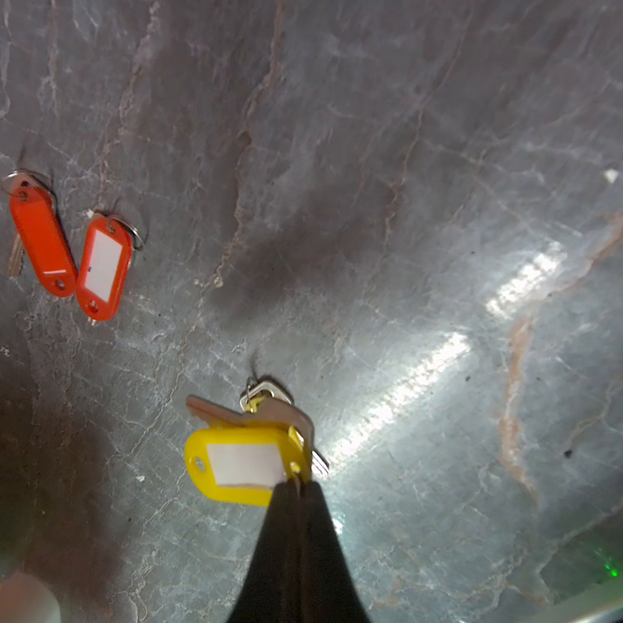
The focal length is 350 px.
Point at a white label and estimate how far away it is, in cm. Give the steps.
Pixel: (99, 280)
Endpoints: (95, 295), (110, 236)
Apparent size = √((110 − 95)² + (295 − 236)²) = 61 px
Actual size ≈ 2.9 cm
Depth = focal length × actual size / apparent size = 350 × 2.9 / 61 = 16.6 cm
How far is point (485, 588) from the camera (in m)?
0.168
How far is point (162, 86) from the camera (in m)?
0.132
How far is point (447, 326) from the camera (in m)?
0.134
